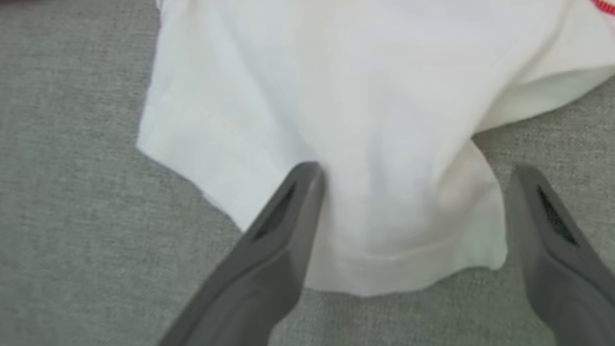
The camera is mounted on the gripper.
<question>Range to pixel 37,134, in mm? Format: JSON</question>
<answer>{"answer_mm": 157}</answer>
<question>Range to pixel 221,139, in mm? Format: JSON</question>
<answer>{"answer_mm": 129}</answer>
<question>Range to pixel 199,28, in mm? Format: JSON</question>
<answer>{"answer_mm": 137}</answer>
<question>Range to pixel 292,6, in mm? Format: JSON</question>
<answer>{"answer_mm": 124}</answer>
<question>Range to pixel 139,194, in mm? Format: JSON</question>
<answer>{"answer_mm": 144}</answer>
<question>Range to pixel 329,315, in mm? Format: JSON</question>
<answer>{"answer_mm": 123}</answer>
